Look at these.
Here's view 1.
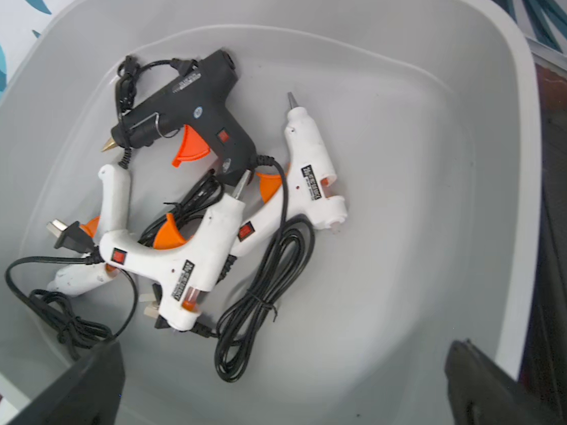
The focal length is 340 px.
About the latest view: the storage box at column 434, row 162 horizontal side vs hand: Right.
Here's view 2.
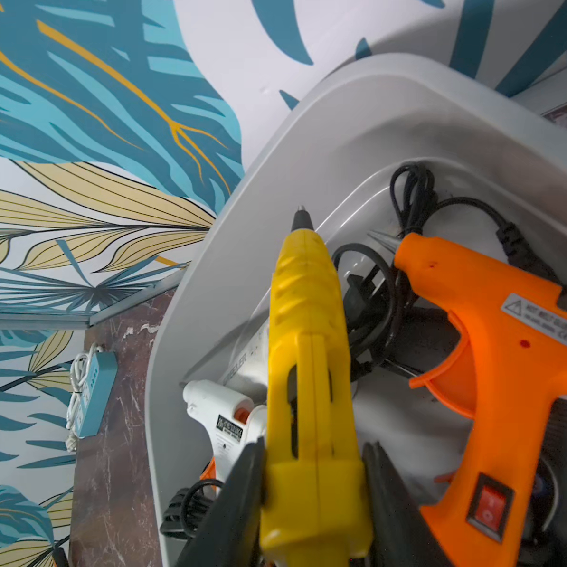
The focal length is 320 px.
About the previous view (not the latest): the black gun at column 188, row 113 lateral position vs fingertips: 0.09 meters left.
